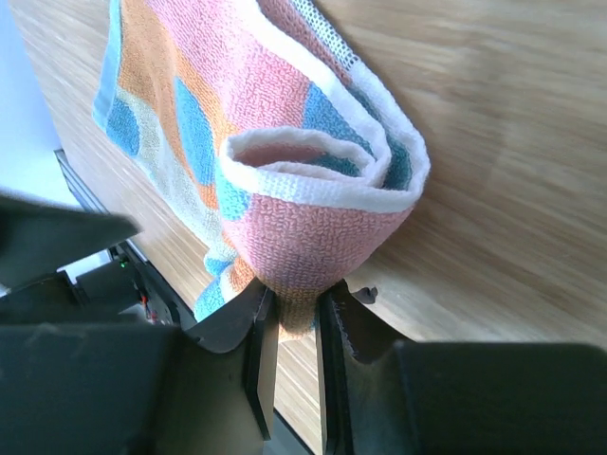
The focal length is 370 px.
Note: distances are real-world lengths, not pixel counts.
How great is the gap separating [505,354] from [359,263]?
0.231ft

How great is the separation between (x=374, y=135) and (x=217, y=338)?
0.066 m

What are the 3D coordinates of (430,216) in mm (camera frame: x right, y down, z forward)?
(37, -3, 111)

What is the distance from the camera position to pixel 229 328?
83mm

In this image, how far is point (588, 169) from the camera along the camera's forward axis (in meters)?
0.077

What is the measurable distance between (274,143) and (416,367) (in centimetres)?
7.6

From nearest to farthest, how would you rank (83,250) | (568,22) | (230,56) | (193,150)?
1. (568,22)
2. (230,56)
3. (193,150)
4. (83,250)

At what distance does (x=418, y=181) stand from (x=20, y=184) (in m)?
0.709

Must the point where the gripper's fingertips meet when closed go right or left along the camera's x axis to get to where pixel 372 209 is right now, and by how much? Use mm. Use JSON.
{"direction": "right", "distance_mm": 18}

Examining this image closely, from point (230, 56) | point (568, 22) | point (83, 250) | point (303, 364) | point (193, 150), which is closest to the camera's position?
point (568, 22)

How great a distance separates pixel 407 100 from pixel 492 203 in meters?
0.035

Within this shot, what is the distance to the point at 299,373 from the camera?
23.3 cm

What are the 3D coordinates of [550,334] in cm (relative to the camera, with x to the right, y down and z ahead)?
(6.5, 2.8, 9.7)

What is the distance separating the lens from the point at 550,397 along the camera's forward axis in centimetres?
3.1

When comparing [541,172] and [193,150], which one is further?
[193,150]

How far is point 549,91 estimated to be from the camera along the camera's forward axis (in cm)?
7.6

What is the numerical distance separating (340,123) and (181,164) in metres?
0.111

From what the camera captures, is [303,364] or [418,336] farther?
[303,364]

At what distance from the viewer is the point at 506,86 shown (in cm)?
8.2

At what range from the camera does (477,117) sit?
0.089 metres

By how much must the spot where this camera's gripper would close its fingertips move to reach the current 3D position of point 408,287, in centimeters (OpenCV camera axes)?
(3.9, 0.3, -2.0)

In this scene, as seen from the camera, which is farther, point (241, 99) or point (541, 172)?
point (241, 99)

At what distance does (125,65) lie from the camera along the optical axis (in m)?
0.188

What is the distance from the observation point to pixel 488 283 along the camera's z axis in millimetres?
105

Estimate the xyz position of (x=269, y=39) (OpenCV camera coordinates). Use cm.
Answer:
(-1.1, -5.9, 11.5)

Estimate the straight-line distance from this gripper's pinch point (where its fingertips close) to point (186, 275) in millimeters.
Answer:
211

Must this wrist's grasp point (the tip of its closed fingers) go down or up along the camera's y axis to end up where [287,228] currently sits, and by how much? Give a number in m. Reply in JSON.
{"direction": "up", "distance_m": 0.018}
